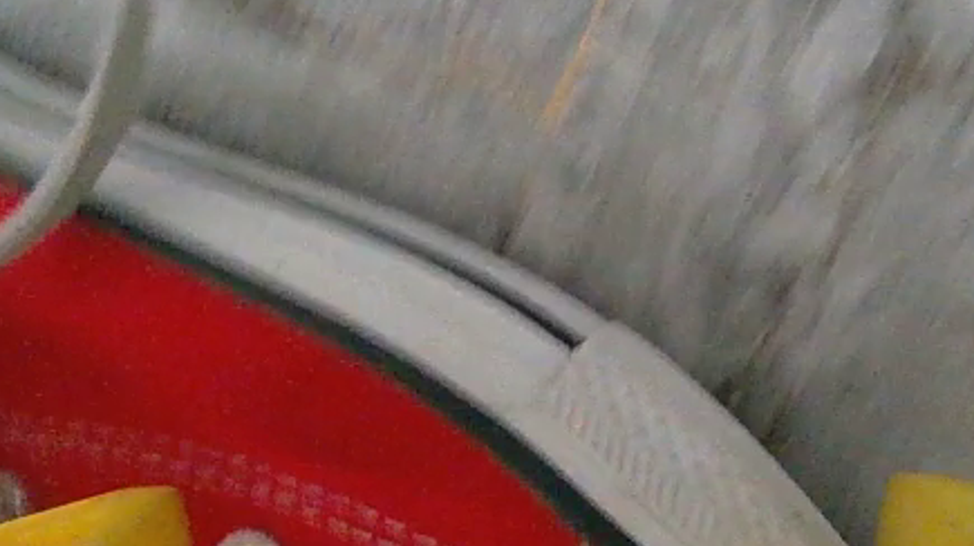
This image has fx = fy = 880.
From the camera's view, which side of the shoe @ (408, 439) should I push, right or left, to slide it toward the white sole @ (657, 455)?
left
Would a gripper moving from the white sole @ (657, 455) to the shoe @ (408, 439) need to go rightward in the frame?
no
